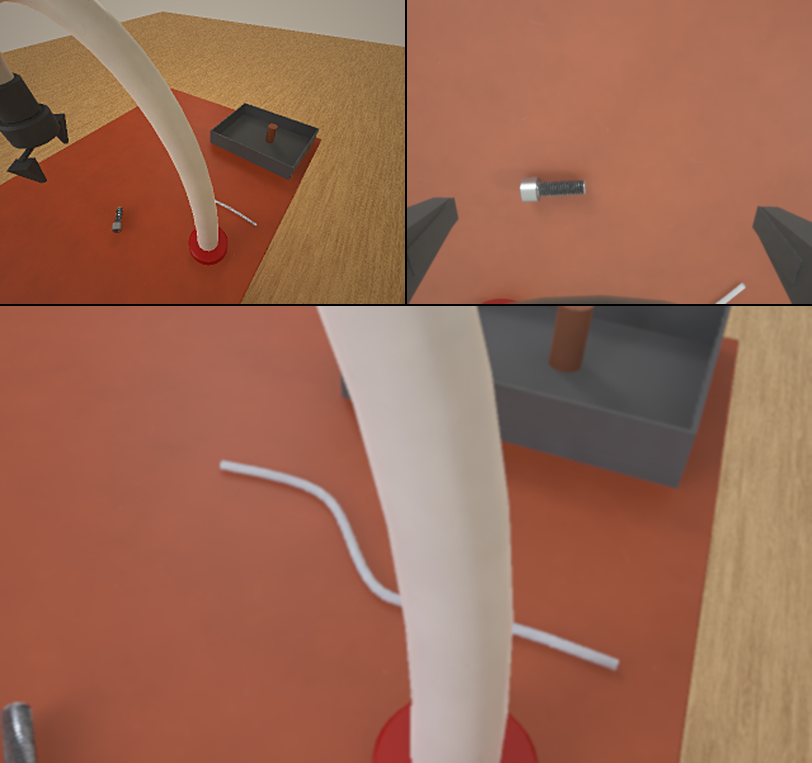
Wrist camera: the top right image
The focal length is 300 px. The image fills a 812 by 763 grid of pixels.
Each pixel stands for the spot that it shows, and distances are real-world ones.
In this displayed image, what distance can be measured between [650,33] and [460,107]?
0.600ft

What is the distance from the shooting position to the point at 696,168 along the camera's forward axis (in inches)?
12.20

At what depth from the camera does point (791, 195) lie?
1.070 feet

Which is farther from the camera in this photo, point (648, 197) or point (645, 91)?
point (648, 197)

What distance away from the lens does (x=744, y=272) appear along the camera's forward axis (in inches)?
14.77

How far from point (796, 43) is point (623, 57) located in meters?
0.148

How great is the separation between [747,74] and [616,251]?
234 mm

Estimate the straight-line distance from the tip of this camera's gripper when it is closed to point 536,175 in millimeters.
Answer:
213

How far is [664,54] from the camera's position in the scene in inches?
10.28

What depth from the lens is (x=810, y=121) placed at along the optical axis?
29.0cm

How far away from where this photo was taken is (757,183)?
1.048 feet

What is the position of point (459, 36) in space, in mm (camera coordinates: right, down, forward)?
(-125, -96, 252)

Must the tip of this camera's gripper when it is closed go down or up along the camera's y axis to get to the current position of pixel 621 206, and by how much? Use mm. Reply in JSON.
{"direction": "down", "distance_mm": 37}

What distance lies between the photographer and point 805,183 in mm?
320

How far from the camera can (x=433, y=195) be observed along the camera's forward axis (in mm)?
320

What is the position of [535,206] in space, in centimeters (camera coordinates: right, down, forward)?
(-8.0, 5.9, 32.8)

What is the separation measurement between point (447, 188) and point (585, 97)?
0.176 meters

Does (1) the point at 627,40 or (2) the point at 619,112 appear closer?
(1) the point at 627,40

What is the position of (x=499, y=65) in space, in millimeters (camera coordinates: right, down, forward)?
(-95, -75, 263)

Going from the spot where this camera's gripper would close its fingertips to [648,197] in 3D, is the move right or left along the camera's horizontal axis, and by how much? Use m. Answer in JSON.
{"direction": "right", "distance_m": 0.043}

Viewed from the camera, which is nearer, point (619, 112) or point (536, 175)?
point (619, 112)

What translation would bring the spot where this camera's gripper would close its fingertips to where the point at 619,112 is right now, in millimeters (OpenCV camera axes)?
(10, -58, 172)

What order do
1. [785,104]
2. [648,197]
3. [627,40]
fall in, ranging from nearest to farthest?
[627,40], [785,104], [648,197]

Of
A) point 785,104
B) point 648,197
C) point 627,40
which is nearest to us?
point 627,40

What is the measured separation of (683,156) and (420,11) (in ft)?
0.857

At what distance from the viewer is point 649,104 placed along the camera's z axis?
0.918 ft

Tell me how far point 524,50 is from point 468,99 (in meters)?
0.070
